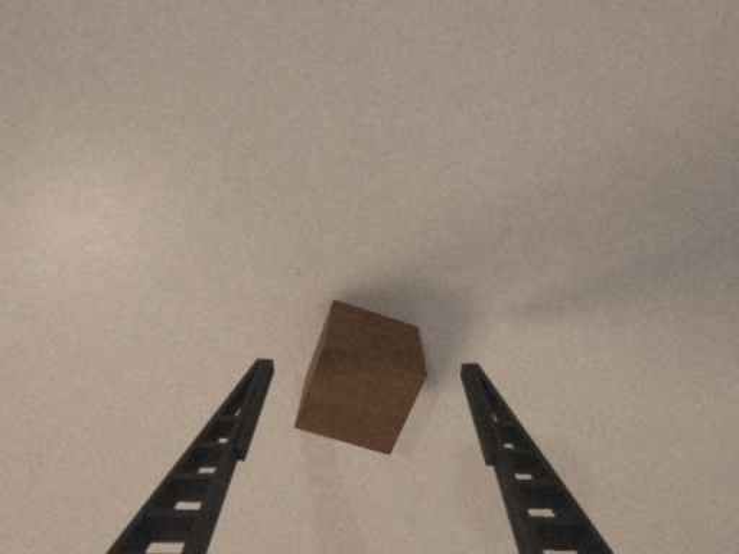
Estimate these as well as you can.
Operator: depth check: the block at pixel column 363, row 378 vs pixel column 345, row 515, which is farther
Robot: pixel column 345, row 515
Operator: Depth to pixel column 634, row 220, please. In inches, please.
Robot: approx. 6.1 in
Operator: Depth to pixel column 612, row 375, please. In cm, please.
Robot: approx. 17.8 cm
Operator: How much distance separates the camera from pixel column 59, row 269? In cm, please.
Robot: approx. 16.4 cm
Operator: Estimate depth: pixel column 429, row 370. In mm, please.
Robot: approx. 177 mm
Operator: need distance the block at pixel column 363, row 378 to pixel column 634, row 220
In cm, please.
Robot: approx. 10.1 cm
